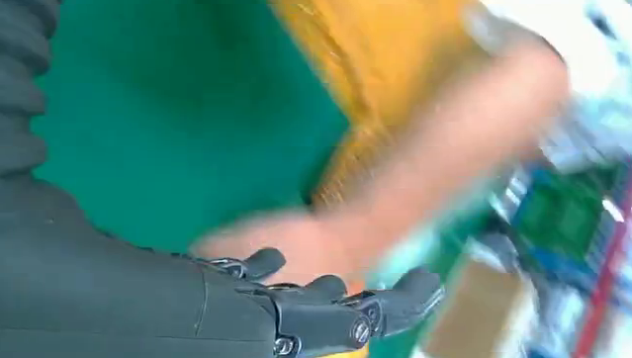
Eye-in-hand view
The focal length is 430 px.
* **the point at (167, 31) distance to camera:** 11.7 inches
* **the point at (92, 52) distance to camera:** 10.5 inches
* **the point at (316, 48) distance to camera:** 15.8 inches
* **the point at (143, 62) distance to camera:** 11.5 inches
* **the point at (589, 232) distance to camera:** 87.8 inches
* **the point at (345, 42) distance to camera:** 16.6 inches
